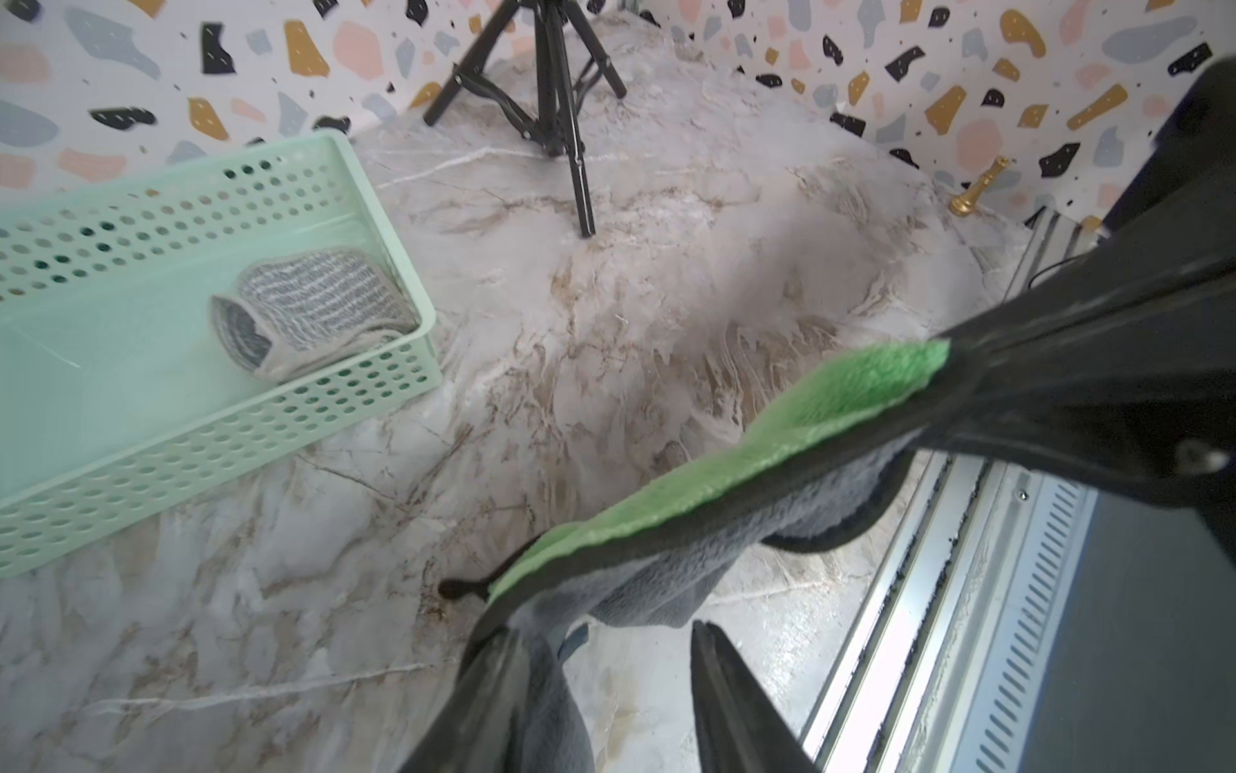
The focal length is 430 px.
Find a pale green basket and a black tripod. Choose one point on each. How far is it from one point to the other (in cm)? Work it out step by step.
Pale green basket: pixel (135, 420), depth ≈ 34.1 cm
Black tripod: pixel (543, 133), depth ≈ 52.2 cm
Offset across the image ≈ 43.1 cm
Depth offset = 52.2 − 34.1 = 18.1 cm
Straight-line distance = √(offset across the image² + depth offset²) = √(43.1² + 18.1²) = 46.7 cm
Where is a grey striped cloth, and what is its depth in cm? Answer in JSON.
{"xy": [315, 307], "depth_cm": 38.8}
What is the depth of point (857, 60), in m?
0.622
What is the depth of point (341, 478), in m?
0.340
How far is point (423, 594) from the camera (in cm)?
31.0
